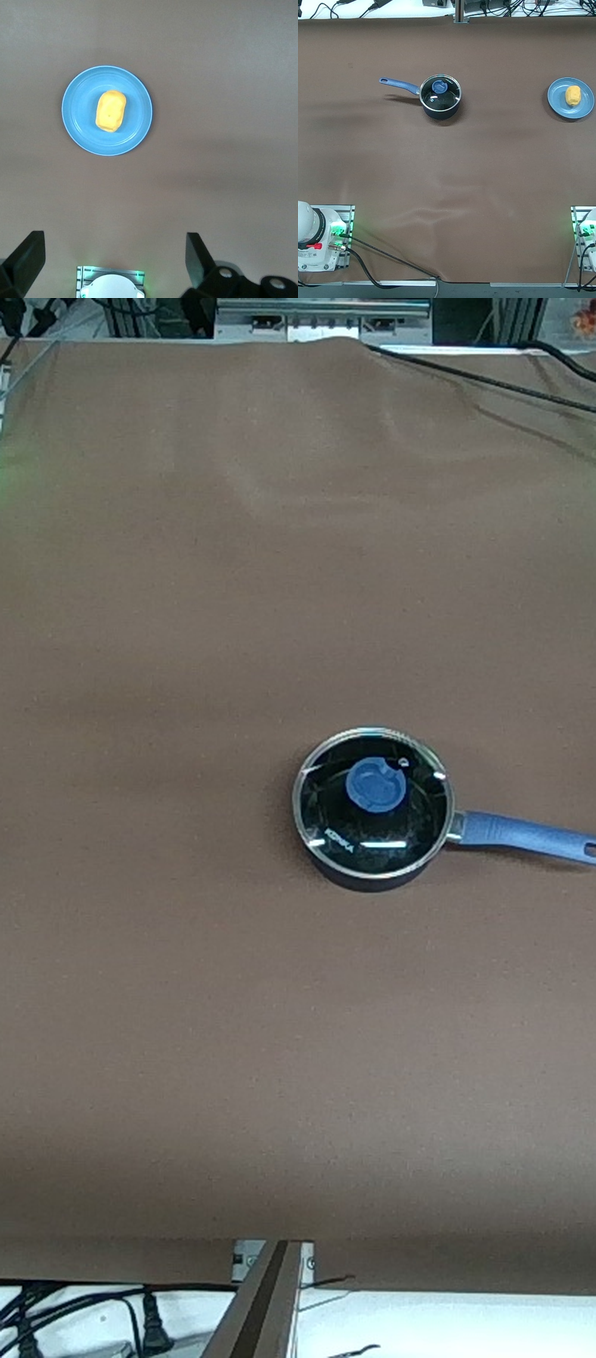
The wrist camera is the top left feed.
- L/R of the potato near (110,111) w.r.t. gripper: left
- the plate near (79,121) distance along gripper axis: 40 cm
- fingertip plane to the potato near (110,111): 35 cm
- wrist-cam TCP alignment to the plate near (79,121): left 11 cm, then up 8 cm
